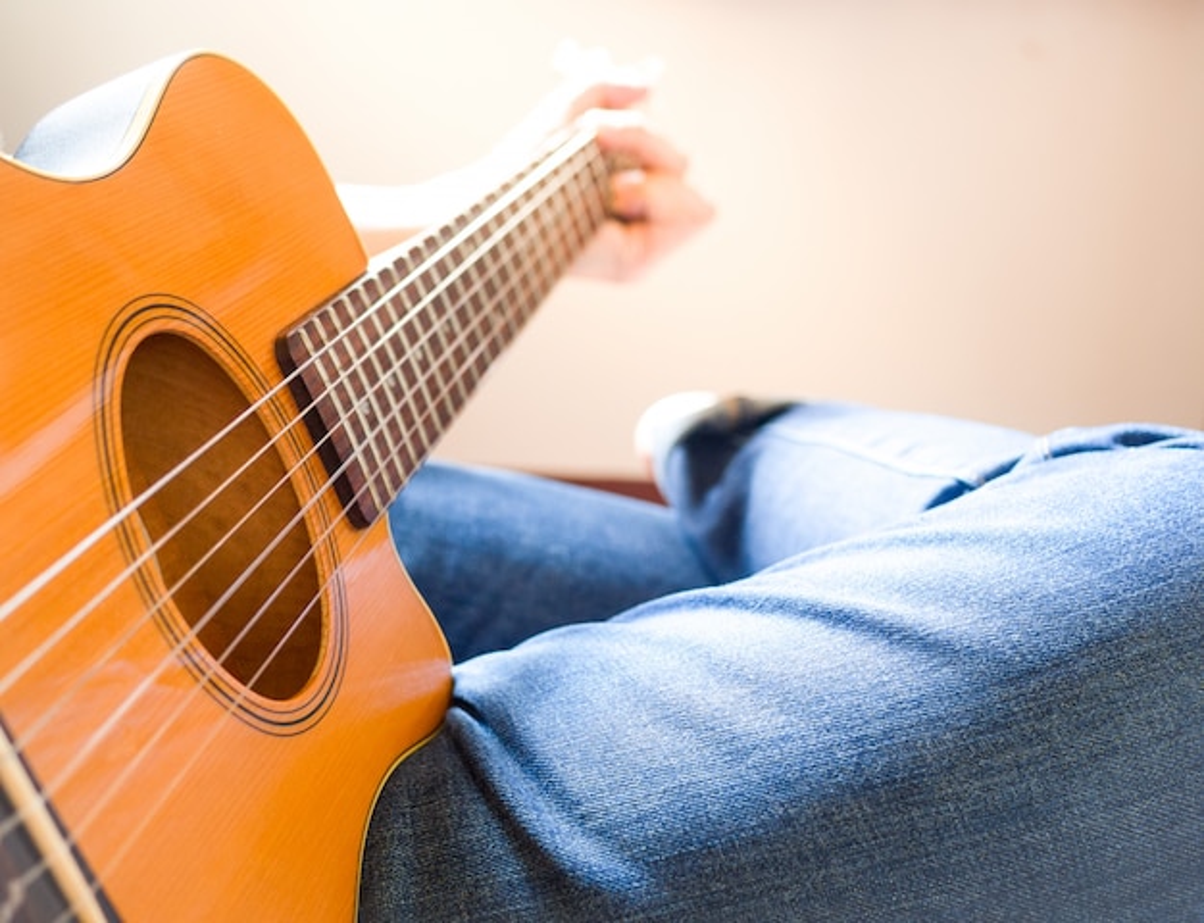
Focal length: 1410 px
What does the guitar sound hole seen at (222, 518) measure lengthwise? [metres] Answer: 0.098 m or so.
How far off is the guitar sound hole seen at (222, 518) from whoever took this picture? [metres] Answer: It's 0.360 m away.
